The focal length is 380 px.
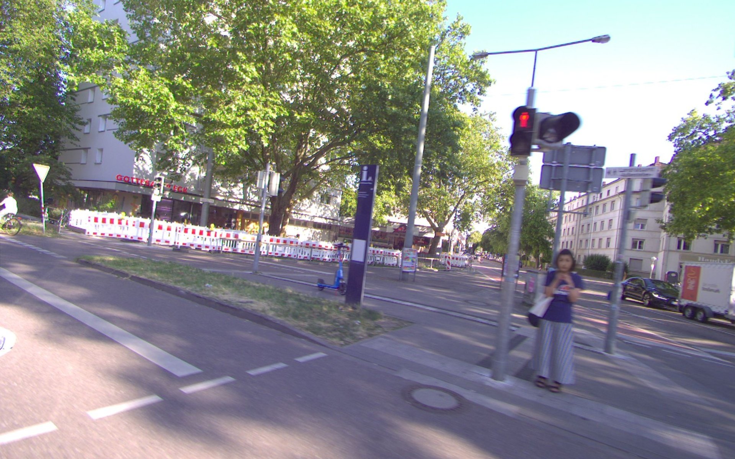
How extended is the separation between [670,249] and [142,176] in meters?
60.2

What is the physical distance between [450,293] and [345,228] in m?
45.4

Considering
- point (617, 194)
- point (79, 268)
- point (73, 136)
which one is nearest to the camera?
point (79, 268)

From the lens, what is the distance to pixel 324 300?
332 inches

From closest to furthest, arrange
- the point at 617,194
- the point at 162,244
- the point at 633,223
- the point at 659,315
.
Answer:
the point at 659,315
the point at 162,244
the point at 633,223
the point at 617,194

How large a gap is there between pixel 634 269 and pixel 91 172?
7085 cm

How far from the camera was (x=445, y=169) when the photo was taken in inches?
740

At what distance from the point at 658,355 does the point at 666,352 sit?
756mm

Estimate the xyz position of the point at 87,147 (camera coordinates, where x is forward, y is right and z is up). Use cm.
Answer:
(3480, -2596, 819)

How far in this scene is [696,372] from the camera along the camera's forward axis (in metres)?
6.61

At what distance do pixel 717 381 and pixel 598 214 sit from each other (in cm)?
7304

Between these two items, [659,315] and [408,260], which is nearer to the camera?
[408,260]

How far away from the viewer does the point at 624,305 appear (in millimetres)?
18980

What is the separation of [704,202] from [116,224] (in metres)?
34.9

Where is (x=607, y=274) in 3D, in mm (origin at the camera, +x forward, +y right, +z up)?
(53906, 34002, -4777)

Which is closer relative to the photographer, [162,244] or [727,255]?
[162,244]

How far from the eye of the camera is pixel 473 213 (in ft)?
164

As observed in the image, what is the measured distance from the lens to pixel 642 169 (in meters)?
6.64

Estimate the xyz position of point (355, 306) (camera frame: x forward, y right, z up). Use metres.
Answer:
(7.49, -0.28, -1.27)

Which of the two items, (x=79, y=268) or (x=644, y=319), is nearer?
(x=79, y=268)

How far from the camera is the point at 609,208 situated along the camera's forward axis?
64.6 meters

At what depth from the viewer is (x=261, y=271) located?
45.6ft

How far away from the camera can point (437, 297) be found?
10942 millimetres
